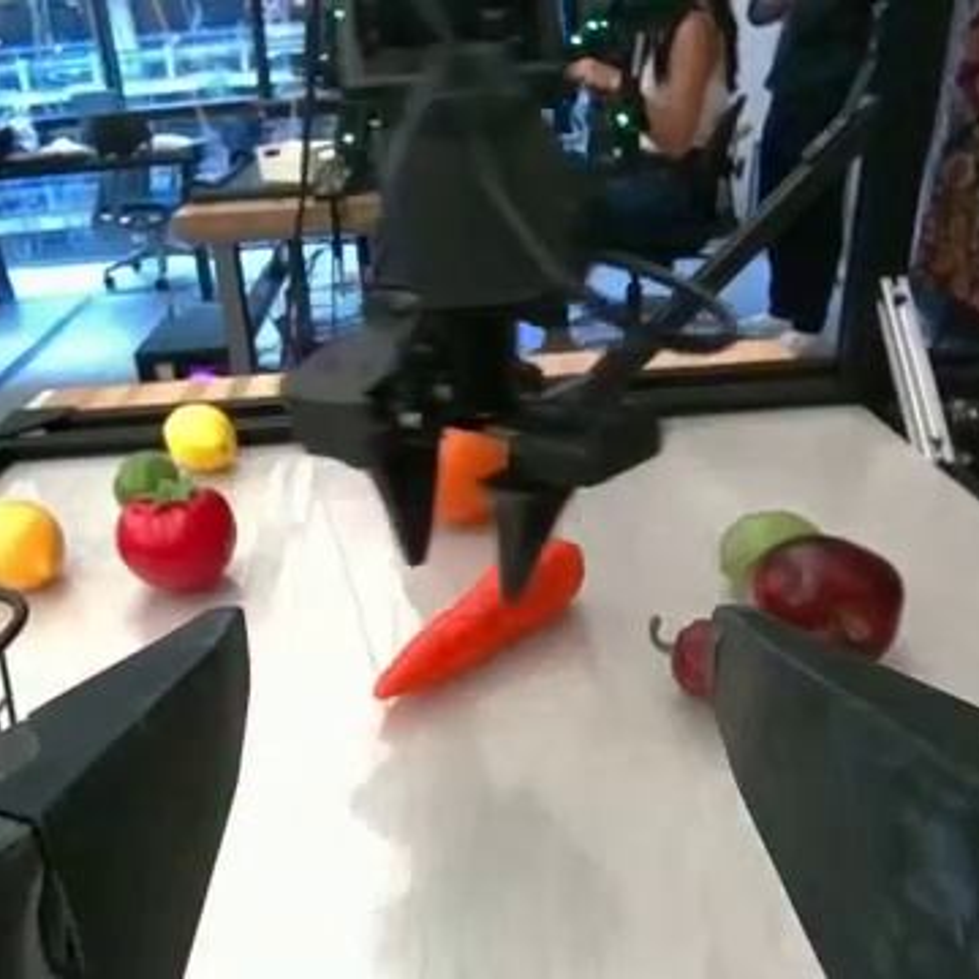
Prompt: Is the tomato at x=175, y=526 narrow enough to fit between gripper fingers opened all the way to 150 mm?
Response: Yep.

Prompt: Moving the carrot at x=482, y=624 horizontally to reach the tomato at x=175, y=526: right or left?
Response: left

